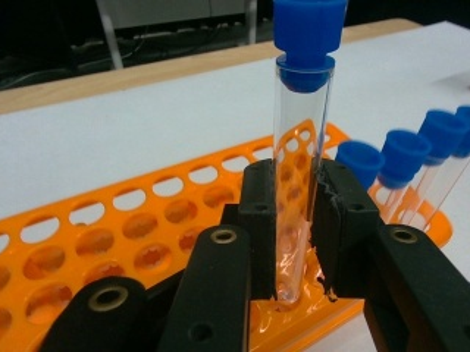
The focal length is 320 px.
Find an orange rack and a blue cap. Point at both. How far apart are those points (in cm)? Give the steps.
Orange rack: pixel (122, 231), depth ≈ 16.5 cm
Blue cap: pixel (359, 156), depth ≈ 9.3 cm
Offset in the image plane ≈ 10.7 cm
Depth offset = 16.5 - 9.3 = 7.2 cm
Distance = √(offset in the image plane² + depth offset²) = √(10.7² + 7.2²) = 12.9 cm
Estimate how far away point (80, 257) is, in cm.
15.4
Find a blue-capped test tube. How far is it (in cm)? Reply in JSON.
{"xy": [436, 182], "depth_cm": 15.5}
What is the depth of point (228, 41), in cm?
204.5
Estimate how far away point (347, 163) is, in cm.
9.2
